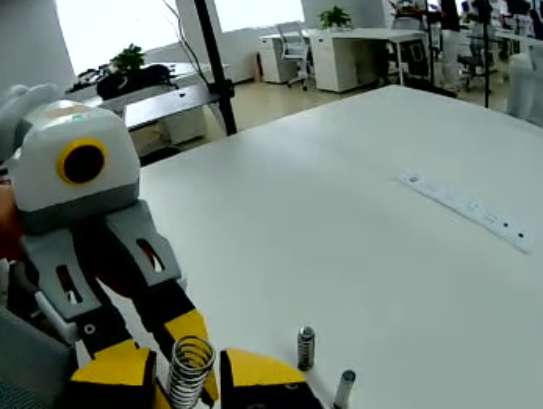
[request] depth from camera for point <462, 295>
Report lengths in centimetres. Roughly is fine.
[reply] 34 cm
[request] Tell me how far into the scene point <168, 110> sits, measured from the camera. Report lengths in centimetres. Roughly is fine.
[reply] 89 cm
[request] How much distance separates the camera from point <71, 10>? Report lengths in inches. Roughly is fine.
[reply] 124 in
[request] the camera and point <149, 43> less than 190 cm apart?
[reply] nope
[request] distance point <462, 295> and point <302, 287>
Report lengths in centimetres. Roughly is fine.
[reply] 20 cm
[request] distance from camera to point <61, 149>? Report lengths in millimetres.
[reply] 131 mm
